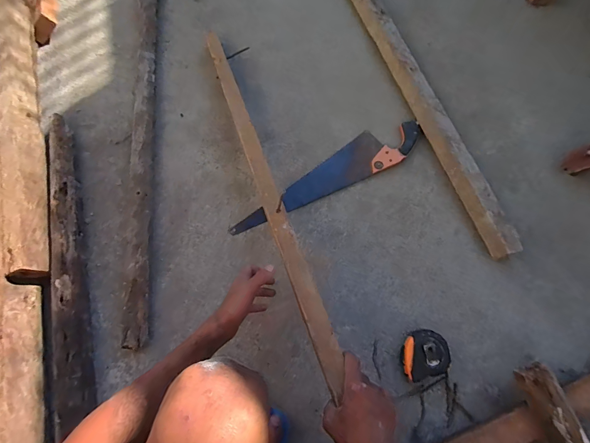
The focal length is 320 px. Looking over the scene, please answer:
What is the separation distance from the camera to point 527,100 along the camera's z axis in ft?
2.67

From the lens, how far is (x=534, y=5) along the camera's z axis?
0.91 m

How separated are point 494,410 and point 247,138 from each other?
693mm

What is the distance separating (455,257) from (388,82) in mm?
457

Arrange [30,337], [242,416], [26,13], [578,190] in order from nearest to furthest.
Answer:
[242,416], [30,337], [578,190], [26,13]

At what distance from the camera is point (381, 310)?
633 mm

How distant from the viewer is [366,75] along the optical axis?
0.82 m

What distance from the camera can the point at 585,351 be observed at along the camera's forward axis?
0.61m

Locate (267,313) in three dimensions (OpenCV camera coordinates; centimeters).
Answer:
(-5.3, 18.3, 62.9)

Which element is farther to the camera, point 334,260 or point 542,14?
point 542,14

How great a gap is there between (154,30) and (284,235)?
739mm

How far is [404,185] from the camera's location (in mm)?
725

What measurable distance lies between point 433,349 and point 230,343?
0.38 metres

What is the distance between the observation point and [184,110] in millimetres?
821

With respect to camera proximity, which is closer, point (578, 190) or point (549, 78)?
point (578, 190)

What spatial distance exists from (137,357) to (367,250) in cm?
50.5

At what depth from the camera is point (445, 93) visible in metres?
0.81

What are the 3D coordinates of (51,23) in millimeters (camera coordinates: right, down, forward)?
(-684, -555, 891)

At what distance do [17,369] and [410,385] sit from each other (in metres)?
0.70

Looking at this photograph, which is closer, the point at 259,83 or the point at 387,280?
the point at 387,280

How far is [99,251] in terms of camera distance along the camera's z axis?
0.69 m

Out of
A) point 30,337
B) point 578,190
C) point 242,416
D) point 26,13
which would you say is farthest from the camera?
point 26,13

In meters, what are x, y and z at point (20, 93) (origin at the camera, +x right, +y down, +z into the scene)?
(-0.621, -0.290, 0.716)
